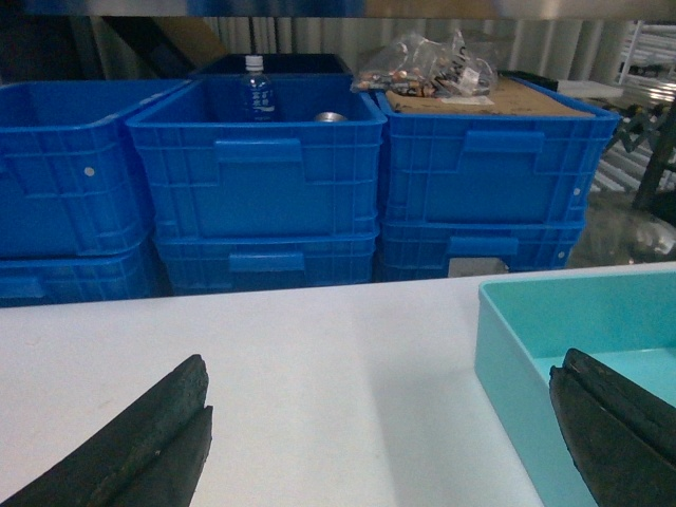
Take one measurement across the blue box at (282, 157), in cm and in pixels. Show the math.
Actual size: about 29.0 cm
Endpoints: (143, 159), (377, 156)
Apparent size = sqrt((377 - 143)^2 + (159 - 156)^2) = 234 px
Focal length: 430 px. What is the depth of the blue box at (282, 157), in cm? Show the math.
Distance = focal length * actual size / apparent size = 430 * 29.0 / 234 = 53.3 cm
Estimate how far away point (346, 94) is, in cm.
86.6
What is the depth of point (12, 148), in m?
0.459
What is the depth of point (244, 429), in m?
0.382
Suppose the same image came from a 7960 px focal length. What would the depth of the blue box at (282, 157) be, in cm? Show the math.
Distance = focal length * actual size / apparent size = 7960 * 29.0 / 234 = 986.5 cm
